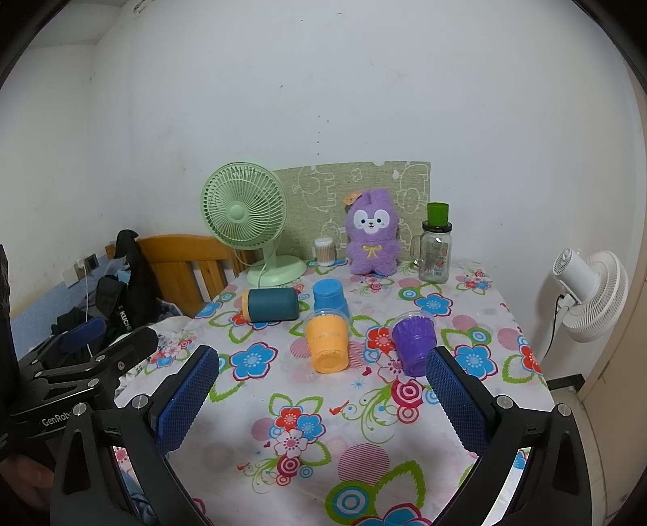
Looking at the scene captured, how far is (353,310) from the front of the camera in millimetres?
504

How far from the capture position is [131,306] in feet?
2.587

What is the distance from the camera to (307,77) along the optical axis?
52.4 centimetres

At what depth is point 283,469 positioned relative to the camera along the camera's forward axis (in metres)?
0.221

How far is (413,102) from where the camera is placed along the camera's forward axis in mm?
499

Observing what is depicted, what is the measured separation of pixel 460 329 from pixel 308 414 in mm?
303

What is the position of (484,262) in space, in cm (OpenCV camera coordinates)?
(49.2, -4.3, 63.6)

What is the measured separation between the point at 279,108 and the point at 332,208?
33.8 cm

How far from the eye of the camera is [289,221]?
0.739 meters

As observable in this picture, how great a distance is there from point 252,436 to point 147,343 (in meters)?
0.215

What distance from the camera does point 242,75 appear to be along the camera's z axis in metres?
0.544

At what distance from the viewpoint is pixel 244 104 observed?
1.937 feet

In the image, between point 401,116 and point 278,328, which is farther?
point 401,116

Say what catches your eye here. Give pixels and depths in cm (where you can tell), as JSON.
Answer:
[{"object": "blue cup", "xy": [330, 298], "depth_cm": 42.4}, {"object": "white fan", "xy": [590, 291]}, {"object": "orange cup", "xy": [328, 343], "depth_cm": 34.5}, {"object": "purple cup", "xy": [415, 344], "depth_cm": 31.8}]

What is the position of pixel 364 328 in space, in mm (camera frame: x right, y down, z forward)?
(79, 95, 447)

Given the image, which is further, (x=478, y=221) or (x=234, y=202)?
(x=478, y=221)

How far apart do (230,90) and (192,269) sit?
682 mm

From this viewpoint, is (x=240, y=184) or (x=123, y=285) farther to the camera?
(x=123, y=285)
